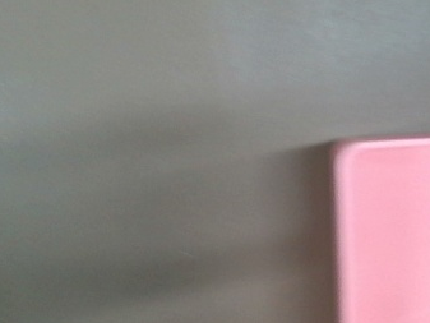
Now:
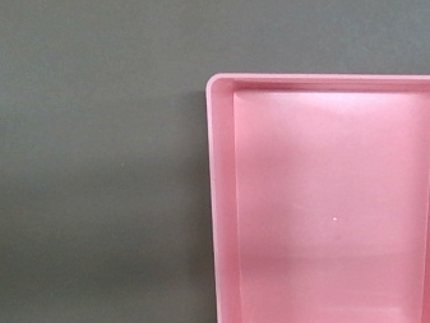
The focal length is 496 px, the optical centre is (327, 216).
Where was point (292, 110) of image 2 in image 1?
[414, 165]
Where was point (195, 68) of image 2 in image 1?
[285, 118]
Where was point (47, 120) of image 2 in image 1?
[79, 202]
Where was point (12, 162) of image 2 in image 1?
[30, 263]
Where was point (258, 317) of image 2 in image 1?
out of view
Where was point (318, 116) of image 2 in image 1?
out of view
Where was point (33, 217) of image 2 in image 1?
out of view
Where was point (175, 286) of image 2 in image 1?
out of view
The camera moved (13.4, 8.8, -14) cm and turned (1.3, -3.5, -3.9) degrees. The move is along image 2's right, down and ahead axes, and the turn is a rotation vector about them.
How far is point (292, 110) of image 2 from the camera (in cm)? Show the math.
Match in image 1: (414, 165)
Lens distortion: small
With the camera's turn undone = (414, 165) rotated by (-1.3, 3.5, 3.9) degrees = (448, 183)
Shift in x = 448 - 292 = 156 px
Pixels from centre = 448 - 327 = 121 px
Depth = (focal length * move right - pixels from centre * move ahead) / shift = (496 * 13.4 - 121 * (-14)) / 156 = (6646.4 - (-1694)) / 156 = 8340.4 / 156 = 53.5 cm
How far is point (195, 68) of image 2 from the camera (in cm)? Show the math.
Match in image 1: (285, 118)
Lens distortion: small
With the camera's turn undone = (285, 118) rotated by (-1.3, 3.5, 3.9) degrees = (322, 128)
Shift in x = 322 - 195 = 127 px
Pixels from centre = 322 - 327 = -5 px
Depth = (focal length * move right - pixels from centre * move ahead) / shift = (496 * 13.4 - (-5) * (-14)) / 127 = (6646.4 - 70) / 127 = 6576.4 / 127 = 51.8 cm
